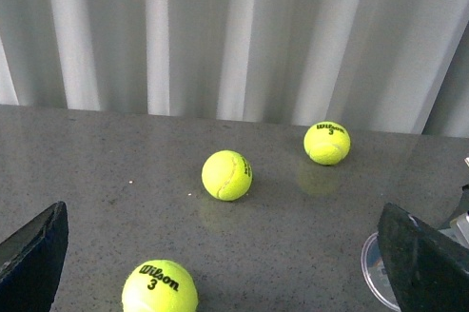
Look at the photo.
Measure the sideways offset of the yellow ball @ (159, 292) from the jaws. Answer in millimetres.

31 millimetres to the left, approximately.

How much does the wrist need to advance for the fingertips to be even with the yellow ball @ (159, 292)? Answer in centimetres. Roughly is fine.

Approx. 14 centimetres.

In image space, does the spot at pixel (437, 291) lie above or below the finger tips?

In the frame, the spot at pixel (437, 291) is below the finger tips.

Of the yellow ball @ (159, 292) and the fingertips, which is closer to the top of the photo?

The fingertips are nearer the top of the photo than the yellow ball @ (159, 292).

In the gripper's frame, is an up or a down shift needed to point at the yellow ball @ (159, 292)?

It's down in the gripper's frame.

